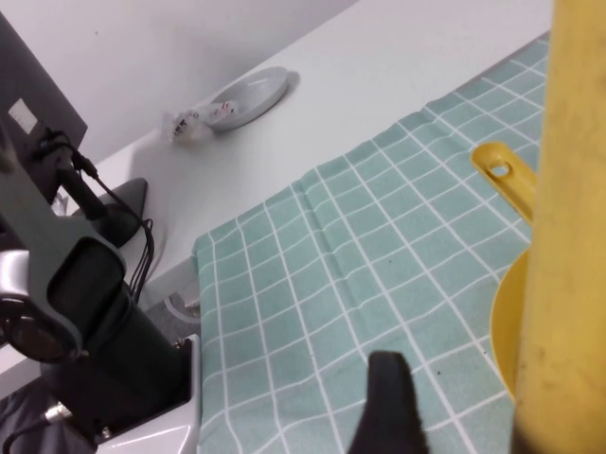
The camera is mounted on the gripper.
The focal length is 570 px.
Query: In this picture, how far from the camera is the white dish at pixel (243, 98)? No need to be exact.
Result: about 0.92 metres
Query: which one is more distant the spot at (51, 49) or the spot at (434, 402)
Result: the spot at (51, 49)
Query: Of the spot at (112, 410) and the spot at (207, 288), which one is farther from the camera?
Result: the spot at (207, 288)
Query: For this image, is the spot at (329, 181) less than 1.3 metres away from the camera? (yes/no)
Result: yes
Query: Tell me the distance between the camera and the spot at (18, 269). No need to be exact.
Result: about 0.35 metres
Query: Quick one: depth of the spot at (62, 242)? No need to be exact.
Result: about 0.39 metres
Query: distance from the spot at (18, 269) to the spot at (434, 402)? No need to be exact.
Result: about 0.27 metres
